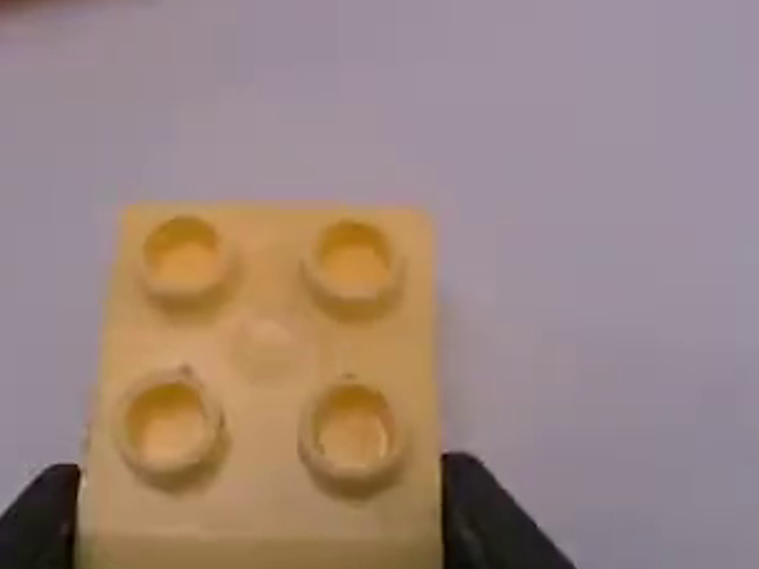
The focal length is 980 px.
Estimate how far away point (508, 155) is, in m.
0.126
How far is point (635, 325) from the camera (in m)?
0.113
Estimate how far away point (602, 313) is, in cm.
11.4
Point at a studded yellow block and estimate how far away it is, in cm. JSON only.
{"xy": [260, 495], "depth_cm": 8.7}
